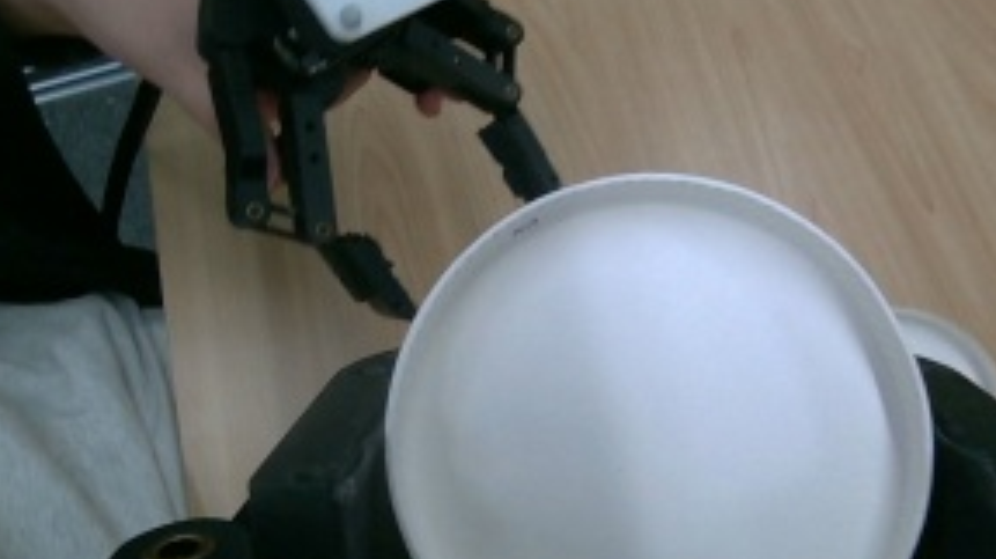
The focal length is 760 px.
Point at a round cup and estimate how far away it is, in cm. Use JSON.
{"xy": [661, 442], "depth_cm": 7.8}
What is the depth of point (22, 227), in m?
0.405
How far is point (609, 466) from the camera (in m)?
0.078
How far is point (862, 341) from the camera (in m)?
0.079
